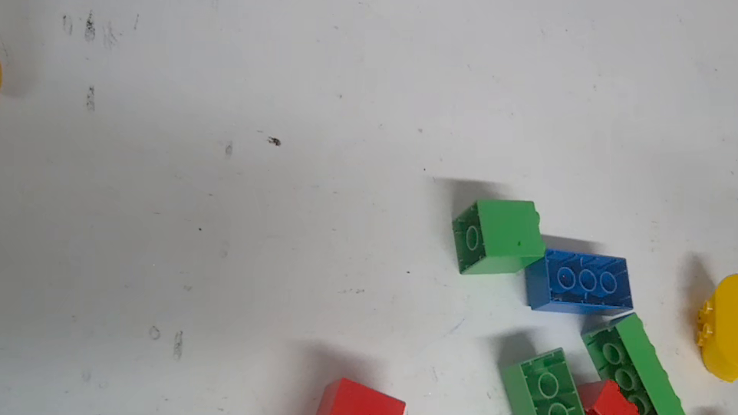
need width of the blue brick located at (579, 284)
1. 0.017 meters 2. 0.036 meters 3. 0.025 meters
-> 2
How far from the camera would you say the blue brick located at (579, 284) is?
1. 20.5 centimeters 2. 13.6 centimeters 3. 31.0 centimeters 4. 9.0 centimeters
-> 3
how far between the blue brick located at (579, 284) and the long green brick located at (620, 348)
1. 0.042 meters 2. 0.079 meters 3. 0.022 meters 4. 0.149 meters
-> 1
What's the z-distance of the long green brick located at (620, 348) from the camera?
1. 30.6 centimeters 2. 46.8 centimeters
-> 1
